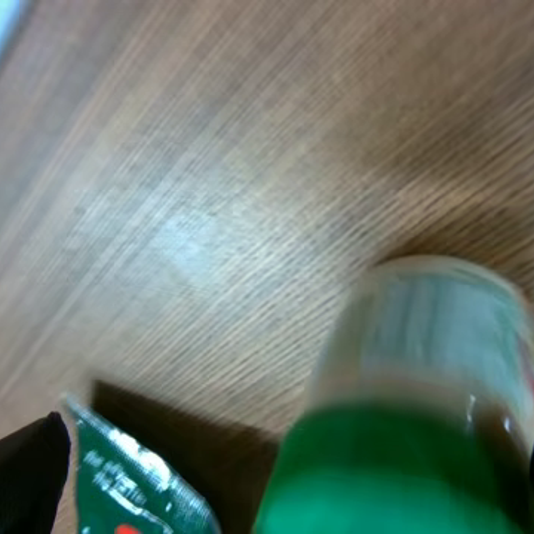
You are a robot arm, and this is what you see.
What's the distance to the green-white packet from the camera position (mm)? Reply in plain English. Along the camera's viewing axis, the green-white packet is 232 mm out.
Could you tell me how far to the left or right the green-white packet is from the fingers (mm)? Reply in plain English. The side-to-side move that centers the gripper on the green-white packet is 79 mm left.
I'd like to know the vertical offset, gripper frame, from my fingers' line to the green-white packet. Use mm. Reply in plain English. For the arm to point straight at the green-white packet, its up/down shift in the gripper's own frame is 128 mm down.
